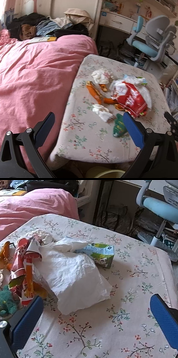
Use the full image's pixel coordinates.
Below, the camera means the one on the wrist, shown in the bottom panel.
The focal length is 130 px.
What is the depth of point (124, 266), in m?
0.328
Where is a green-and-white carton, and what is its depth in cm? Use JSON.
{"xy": [102, 254], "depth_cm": 29.5}
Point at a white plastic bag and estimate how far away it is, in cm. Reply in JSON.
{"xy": [74, 280], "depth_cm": 19.1}
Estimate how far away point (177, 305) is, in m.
0.249
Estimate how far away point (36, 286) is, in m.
0.217
